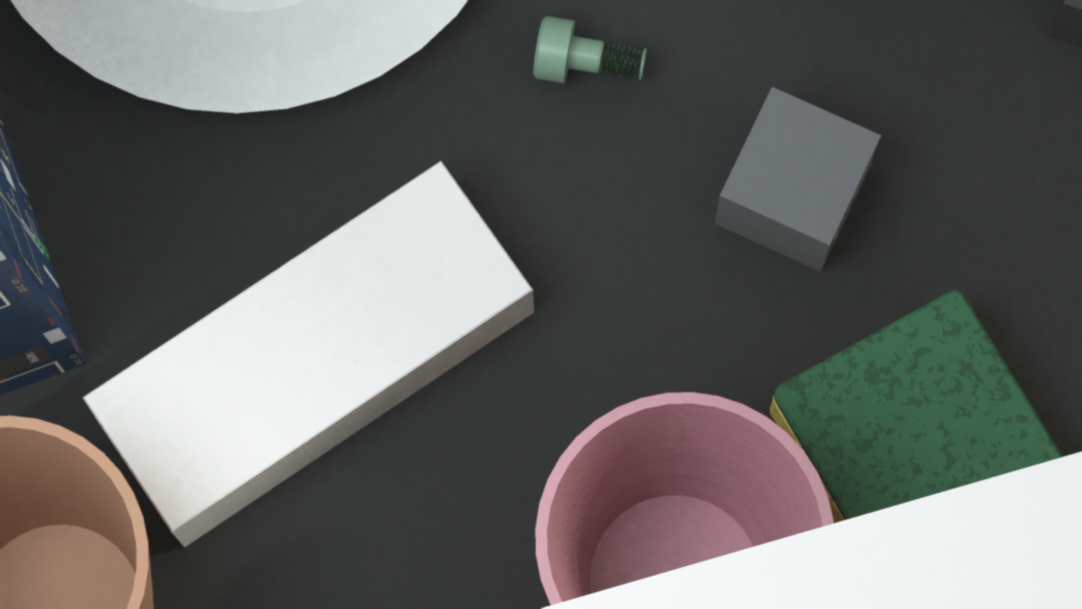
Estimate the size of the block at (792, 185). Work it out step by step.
Actual size: about 4.5 cm
Edges: (765, 246), (826, 111)
Apparent size = sqrt((826 - 765)^2 + (246 - 111)^2) = 148 px
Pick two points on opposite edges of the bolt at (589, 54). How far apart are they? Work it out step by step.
Actual size: about 3.3 cm
Edges: (537, 46), (644, 64)
Apparent size = sqrt((644 - 537)^2 + (64 - 46)^2) = 109 px
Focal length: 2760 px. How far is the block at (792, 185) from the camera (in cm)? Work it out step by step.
Distance = focal length * actual size / apparent size = 2760 * 4.5 / 148 = 83.9 cm
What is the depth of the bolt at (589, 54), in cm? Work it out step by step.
Distance = focal length * actual size / apparent size = 2760 * 3.3 / 109 = 83.6 cm
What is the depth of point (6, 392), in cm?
81.1
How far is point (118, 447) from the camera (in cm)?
78.0
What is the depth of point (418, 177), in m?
0.80
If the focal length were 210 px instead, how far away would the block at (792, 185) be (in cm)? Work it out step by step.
Distance = focal length * actual size / apparent size = 210 * 4.5 / 148 = 6.4 cm
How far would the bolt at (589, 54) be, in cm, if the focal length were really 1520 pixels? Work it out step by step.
Distance = focal length * actual size / apparent size = 1520 * 3.3 / 109 = 46.0 cm
